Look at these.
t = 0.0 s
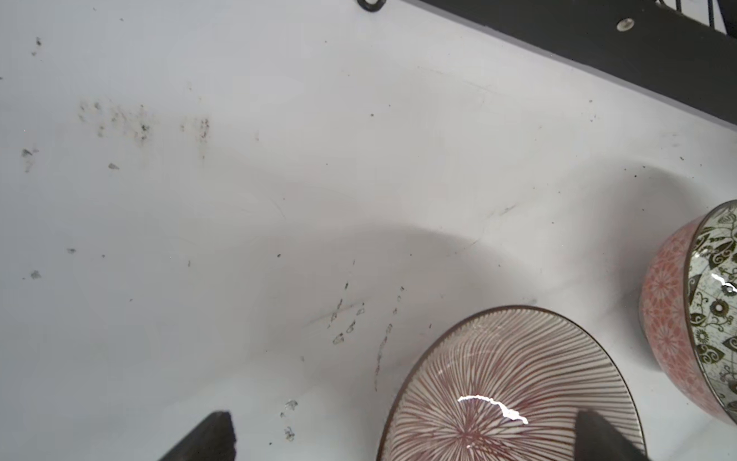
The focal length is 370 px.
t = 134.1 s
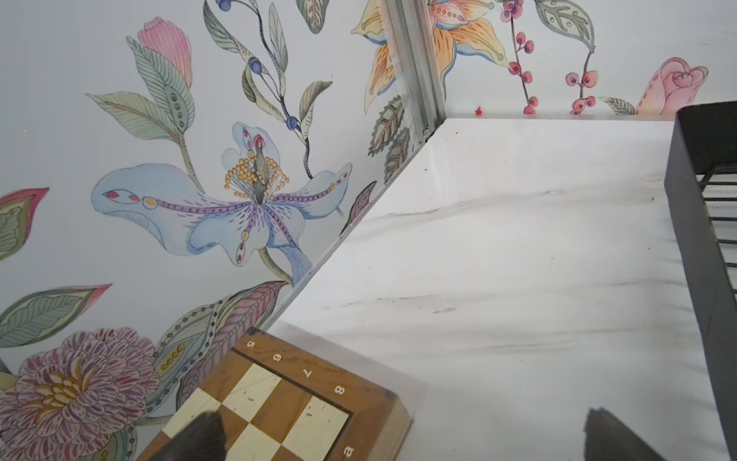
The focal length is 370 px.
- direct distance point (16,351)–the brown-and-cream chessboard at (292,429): 18cm
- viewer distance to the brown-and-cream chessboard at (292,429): 20cm
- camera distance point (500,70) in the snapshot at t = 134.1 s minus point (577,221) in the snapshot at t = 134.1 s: 17cm
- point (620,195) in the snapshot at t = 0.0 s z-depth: 24cm
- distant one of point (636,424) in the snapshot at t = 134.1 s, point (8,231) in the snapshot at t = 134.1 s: Point (8,231) in the snapshot at t = 134.1 s
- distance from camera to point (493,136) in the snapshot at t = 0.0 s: 22cm
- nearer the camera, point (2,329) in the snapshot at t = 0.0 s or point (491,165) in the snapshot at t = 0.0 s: Point (2,329) in the snapshot at t = 0.0 s
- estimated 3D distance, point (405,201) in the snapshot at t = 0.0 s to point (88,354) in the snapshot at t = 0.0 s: 15cm
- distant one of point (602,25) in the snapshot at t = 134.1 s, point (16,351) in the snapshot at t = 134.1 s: Point (602,25) in the snapshot at t = 134.1 s
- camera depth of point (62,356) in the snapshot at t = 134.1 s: 26cm
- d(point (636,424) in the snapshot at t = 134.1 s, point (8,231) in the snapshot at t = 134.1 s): 35cm
